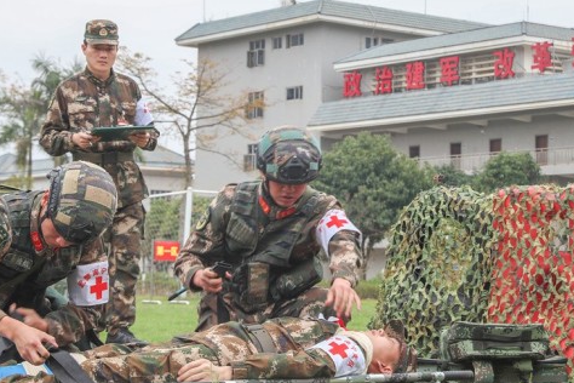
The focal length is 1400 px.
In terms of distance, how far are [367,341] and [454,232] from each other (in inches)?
103

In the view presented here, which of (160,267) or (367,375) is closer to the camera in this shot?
(367,375)

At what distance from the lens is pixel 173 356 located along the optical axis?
793 cm

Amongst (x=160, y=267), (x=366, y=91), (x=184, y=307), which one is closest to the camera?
(x=184, y=307)

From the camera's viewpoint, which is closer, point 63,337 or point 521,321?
point 63,337

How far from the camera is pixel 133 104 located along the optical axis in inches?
432

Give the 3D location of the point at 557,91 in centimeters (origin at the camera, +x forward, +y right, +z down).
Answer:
(6379, 1227, -453)

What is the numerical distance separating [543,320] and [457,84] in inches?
2466

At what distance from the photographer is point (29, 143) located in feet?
186

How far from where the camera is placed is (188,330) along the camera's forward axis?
16.2 m

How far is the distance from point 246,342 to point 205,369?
0.47 metres

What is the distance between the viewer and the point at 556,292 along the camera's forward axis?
34.5 feet

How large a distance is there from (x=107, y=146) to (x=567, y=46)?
63932mm

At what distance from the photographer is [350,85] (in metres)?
79.3

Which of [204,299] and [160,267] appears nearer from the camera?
[204,299]

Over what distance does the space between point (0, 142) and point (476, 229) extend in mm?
48422

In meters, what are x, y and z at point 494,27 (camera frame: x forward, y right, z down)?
(72.56, 10.73, -8.48)

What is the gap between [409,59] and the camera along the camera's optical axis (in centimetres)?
7474

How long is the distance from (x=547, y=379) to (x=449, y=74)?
210 ft

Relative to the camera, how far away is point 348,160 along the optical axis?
63.6m

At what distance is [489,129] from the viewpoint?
69456 mm

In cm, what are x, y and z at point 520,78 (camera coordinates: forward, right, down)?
(6844, 1135, -551)

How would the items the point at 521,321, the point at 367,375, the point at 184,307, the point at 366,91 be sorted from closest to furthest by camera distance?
the point at 367,375 → the point at 521,321 → the point at 184,307 → the point at 366,91
